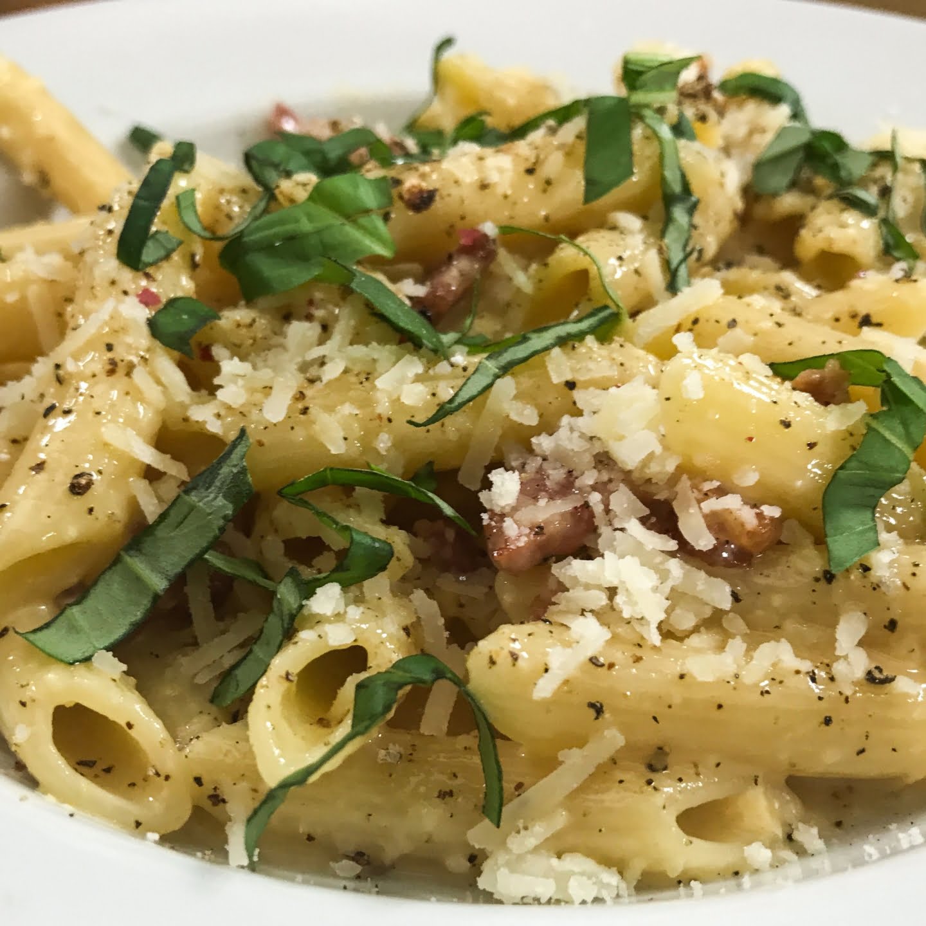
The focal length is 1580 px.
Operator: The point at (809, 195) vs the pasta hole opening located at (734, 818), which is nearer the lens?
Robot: The pasta hole opening located at (734, 818).
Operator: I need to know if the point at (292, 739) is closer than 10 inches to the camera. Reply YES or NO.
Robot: YES.
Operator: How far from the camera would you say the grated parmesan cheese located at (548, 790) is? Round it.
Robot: 5 inches.
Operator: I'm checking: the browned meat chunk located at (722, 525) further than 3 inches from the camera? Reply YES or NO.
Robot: YES.
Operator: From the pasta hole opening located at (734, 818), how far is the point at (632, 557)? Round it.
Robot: 1 inch.
